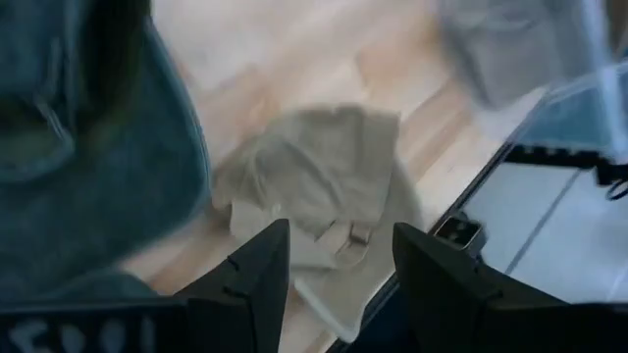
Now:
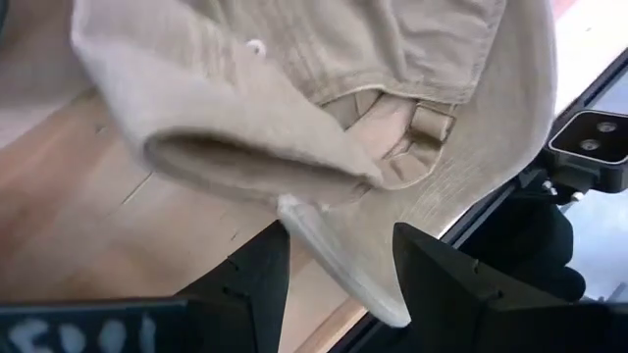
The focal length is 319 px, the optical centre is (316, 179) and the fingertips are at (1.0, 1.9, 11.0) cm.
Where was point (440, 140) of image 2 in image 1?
[365, 242]
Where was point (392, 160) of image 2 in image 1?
[341, 253]
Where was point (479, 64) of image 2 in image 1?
[381, 205]
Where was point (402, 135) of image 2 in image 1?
[347, 240]
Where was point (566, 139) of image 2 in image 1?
[443, 232]
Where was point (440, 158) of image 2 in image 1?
[367, 251]
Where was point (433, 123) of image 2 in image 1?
[362, 232]
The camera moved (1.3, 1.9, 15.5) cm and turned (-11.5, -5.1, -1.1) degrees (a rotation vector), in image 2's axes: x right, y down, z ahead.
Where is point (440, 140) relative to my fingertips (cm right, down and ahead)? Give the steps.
In image 1: (365, 242)
Lens distortion: small
Without the rotation = (365, 242) rotated by (11.5, 5.1, 1.1) degrees = (393, 179)
Parallax in x = 393 − 440 = -47 px
Pixels from centre = 393 − 316 = 77 px
Depth = (focal length × move right − pixels from centre × move ahead) ÷ parallax = (319 × 1.3 − 77 × 15.5) ÷ (-47) = (414.7 − 1193.5) ÷ (-47) = -778.8 ÷ (-47) = 16.6 cm
Right of the camera = (x − centre x) × depth ÷ focal length = (440 − 316) × 16.6 ÷ 319 = 6.5 cm
Down from the camera = (y − centre y) × depth ÷ focal length = (140 − 179) × 16.6 ÷ 319 = -2.0 cm
From the fingertips = (right, down, depth) − fingertips = (6.5, -2.0, 16.6) − (1.0, 1.9, 11.0) = (5.5, -3.9, 5.6) cm
Between the fingers? no
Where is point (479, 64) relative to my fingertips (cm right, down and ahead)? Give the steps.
In image 1: (381, 205)
Lens distortion: small
Without the rotation = (381, 205) rotated by (11.5, 5.1, 1.1) degrees = (412, 142)
Parallax in y = 142 − 64 = 78 px
Pixels from centre = 142 − 179 = -37 px
Depth = (focal length × move down − pixels from centre × move ahead) ÷ parallax = (319 × 1.9 − (-37) × 15.5) ÷ 78 = (606.1 − (-573.5)) ÷ 78 = 1179.6 ÷ 78 = 15.1 cm
Right of the camera = (x − centre x) × depth ÷ focal length = (479 − 316) × 15.1 ÷ 319 = 7.7 cm
Down from the camera = (y − centre y) × depth ÷ focal length = (64 − 179) × 15.1 ÷ 319 = -5.4 cm
From the fingertips = (right, down, depth) − fingertips = (7.7, -5.4, 15.1) − (1.0, 1.9, 11.0) = (6.7, -7.3, 4.1) cm
Between the fingers? no
